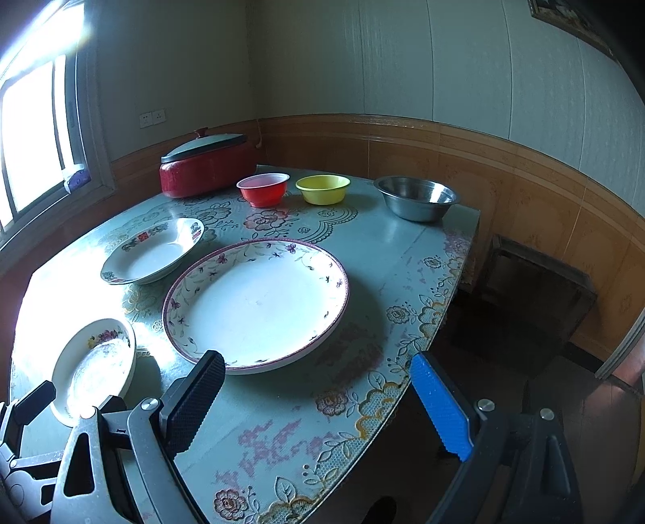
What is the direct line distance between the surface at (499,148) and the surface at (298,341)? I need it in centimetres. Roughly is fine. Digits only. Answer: 116
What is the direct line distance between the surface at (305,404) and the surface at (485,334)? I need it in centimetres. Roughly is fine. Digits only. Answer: 131
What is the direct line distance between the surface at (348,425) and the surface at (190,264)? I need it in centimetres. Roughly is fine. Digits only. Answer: 32
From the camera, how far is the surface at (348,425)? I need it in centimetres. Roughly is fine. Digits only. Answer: 17
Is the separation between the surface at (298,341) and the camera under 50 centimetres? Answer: yep
